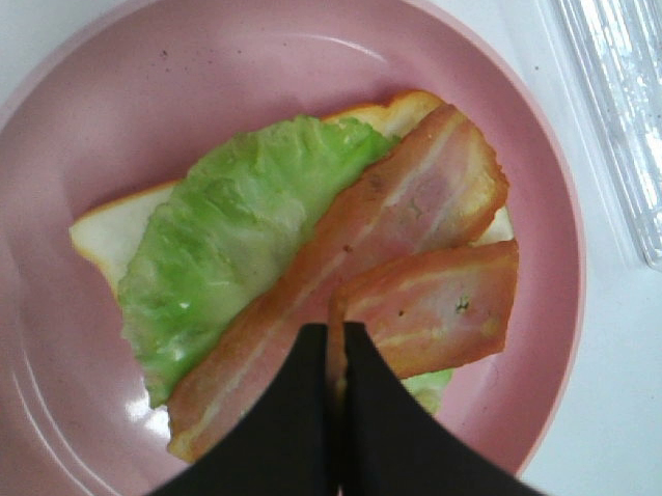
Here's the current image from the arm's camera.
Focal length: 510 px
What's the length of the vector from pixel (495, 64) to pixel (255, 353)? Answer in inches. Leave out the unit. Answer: 4.8
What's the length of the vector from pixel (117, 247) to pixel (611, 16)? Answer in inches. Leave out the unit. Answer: 8.9
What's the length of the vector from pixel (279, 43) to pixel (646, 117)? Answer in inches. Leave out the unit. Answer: 6.9
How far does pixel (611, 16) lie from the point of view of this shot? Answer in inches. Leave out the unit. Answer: 8.9
